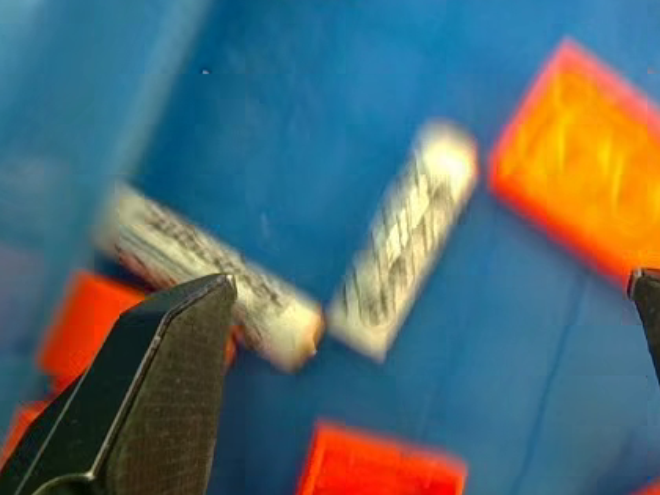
larger camera distance the spot at pixel <520, 5> or the spot at pixel <420, 456>: The spot at pixel <520, 5>.
point-to-point distance the spot at pixel <520, 5>–the spot at pixel <275, 52>: 6.0 cm.
the spot at pixel <538, 241> camera distance: 13.5 cm.
